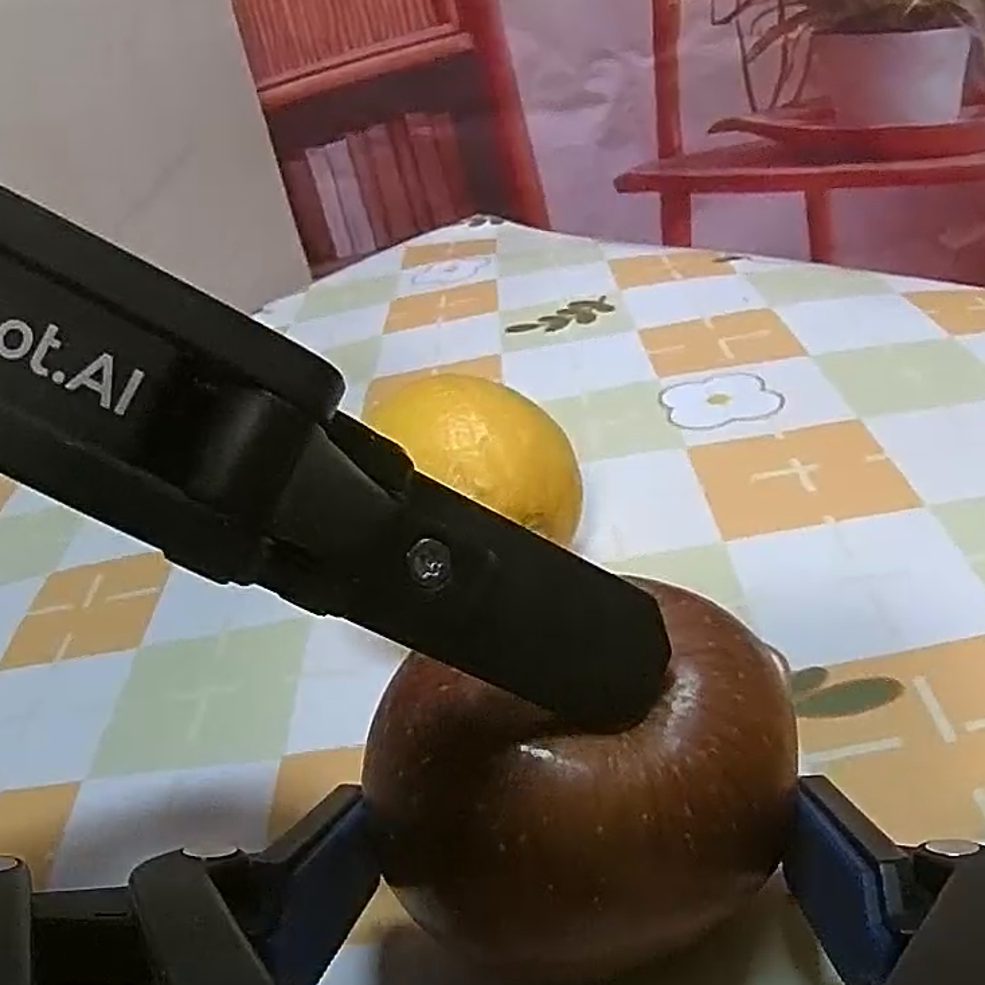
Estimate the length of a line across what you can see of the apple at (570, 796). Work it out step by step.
True size ≈ 5.6 cm
Edge pixels: (379, 858), (796, 725)
Apparent size = √((796 − 379)² + (858 − 725)²) = 438 px
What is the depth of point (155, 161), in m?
1.050
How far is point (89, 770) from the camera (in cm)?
22.7
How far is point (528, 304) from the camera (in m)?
0.451
